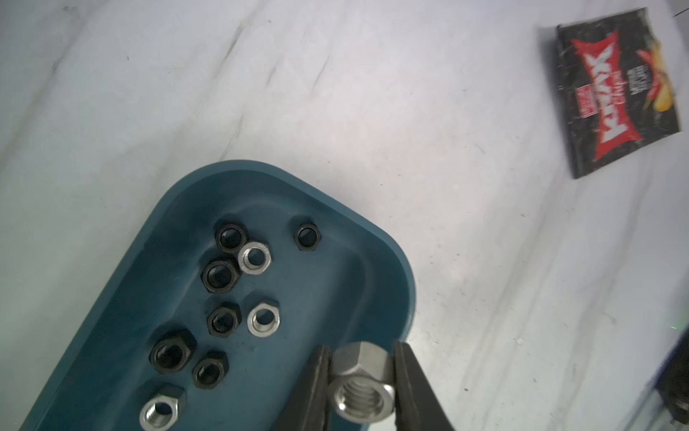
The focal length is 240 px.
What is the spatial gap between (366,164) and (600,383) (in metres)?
0.371

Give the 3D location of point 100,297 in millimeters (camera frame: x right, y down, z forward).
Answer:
(-122, 36, 115)

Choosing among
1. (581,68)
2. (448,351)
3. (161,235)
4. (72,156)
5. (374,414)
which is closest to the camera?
(374,414)

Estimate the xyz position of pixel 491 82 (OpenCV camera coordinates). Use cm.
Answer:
(14.2, -13.2, 25.3)

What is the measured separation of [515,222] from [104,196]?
36.0 cm

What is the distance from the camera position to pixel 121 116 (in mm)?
174

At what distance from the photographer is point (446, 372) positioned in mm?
238

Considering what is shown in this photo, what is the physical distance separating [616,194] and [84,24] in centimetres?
53.3

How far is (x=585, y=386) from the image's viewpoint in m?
0.281

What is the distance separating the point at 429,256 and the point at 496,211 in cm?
8.8

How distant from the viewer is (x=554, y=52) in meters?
0.275

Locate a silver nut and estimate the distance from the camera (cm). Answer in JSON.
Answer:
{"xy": [360, 390], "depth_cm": 8.5}

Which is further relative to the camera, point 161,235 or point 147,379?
point 147,379

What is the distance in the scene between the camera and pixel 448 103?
240mm

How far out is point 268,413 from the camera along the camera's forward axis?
19.7 centimetres

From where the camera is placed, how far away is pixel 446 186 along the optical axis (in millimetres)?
238

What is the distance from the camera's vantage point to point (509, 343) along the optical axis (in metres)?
0.256

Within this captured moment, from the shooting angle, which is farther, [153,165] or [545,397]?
[545,397]
